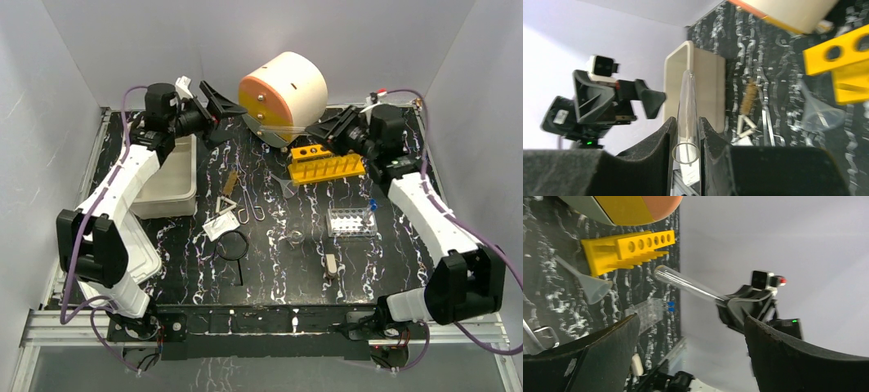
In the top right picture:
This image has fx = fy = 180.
What's the depth to the surface at (x=602, y=127)?
A) 15.5 cm
B) 55.6 cm
C) 36.3 cm
D) 23.7 cm
Answer:
C
Estimate how far from the lens the surface at (x=692, y=26) is.
A) 81.7 cm
B) 49.2 cm
Answer:
A
From this vantage point, how far off is the surface at (x=718, y=138)?
A) 1.5 cm
B) 5.1 cm
C) 9.4 cm
D) 2.7 cm
Answer:
C
The surface at (x=770, y=92) nearer to the lens than the surface at (x=656, y=128)?
A) No
B) Yes
Answer:
B
If you measured straight from the surface at (x=656, y=128) to the surface at (x=692, y=26) with a ruler, what would you get?
A) 89.1 cm
B) 51.3 cm
C) 29.6 cm
D) 17.0 cm
Answer:
B
I'd like the distance from the camera to the surface at (x=786, y=32).
A) 38.5 cm
B) 80.0 cm
C) 8.9 cm
D) 18.6 cm
Answer:
A
Tell me the distance from the viewpoint to the surface at (x=627, y=100).
A) 112.2 cm
B) 21.0 cm
C) 36.7 cm
D) 64.1 cm
Answer:
C
